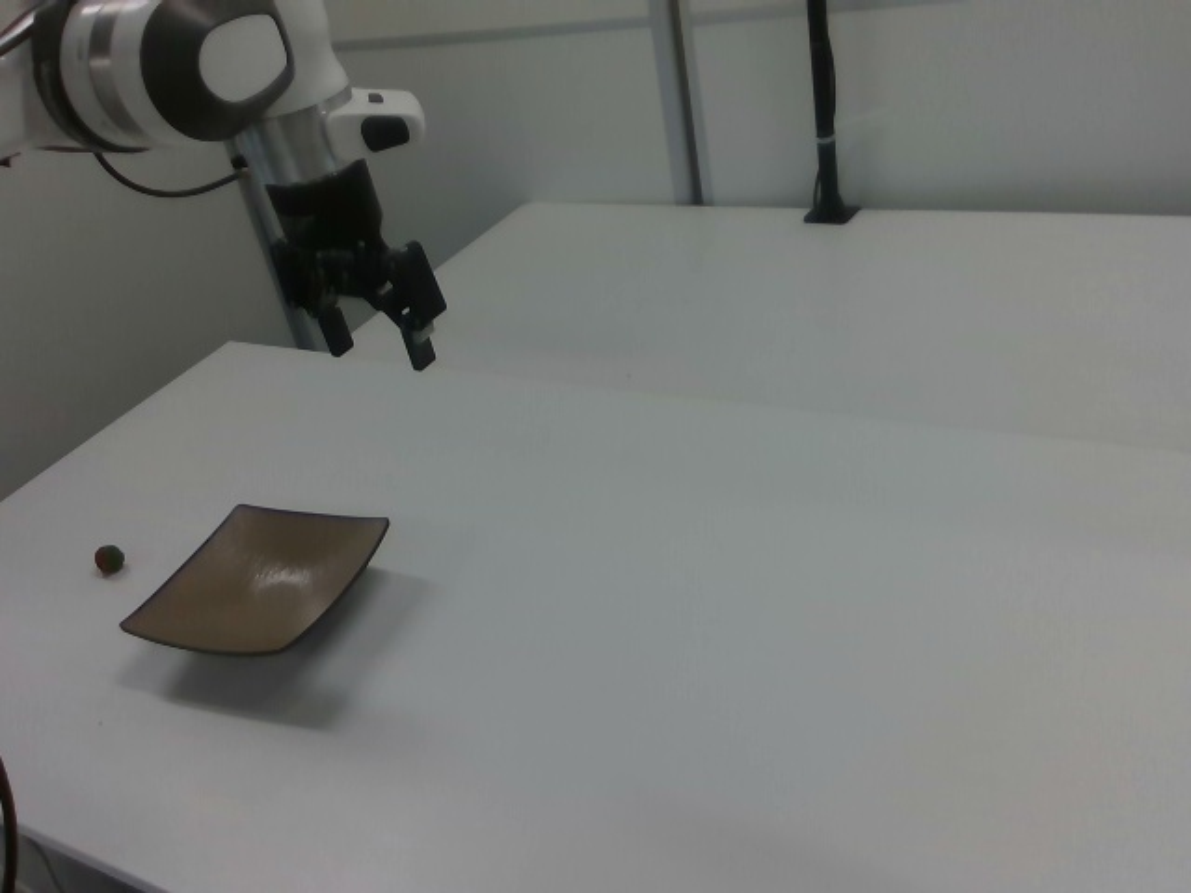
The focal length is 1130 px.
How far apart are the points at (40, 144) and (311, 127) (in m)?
0.171
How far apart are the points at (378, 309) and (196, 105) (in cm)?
22.2
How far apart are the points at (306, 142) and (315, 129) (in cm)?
1.1
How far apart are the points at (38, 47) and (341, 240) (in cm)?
22.5
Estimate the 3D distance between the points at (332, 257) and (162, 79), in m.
0.218
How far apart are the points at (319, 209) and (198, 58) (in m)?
0.159
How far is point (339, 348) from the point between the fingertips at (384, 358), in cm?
4.5
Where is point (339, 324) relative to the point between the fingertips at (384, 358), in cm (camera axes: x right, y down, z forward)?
-3.9, -2.9, 1.3
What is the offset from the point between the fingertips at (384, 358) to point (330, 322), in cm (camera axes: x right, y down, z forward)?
-4.5, -2.9, 0.4
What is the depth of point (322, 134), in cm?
78.1
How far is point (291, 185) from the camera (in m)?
0.809
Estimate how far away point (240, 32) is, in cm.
68.8
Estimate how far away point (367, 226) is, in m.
0.834
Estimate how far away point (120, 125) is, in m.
0.698
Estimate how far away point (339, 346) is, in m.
0.939
